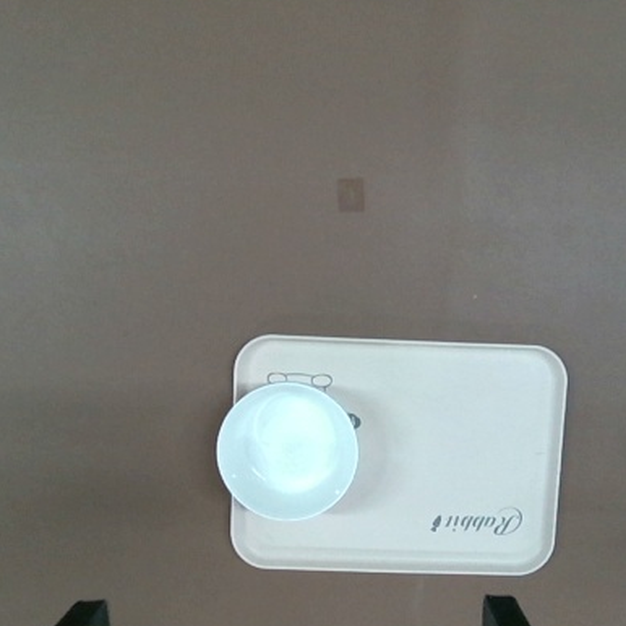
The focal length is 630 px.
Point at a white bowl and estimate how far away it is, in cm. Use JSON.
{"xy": [289, 446], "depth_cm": 57.1}
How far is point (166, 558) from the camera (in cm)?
59.8
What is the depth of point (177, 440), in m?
0.586
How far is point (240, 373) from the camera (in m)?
0.580
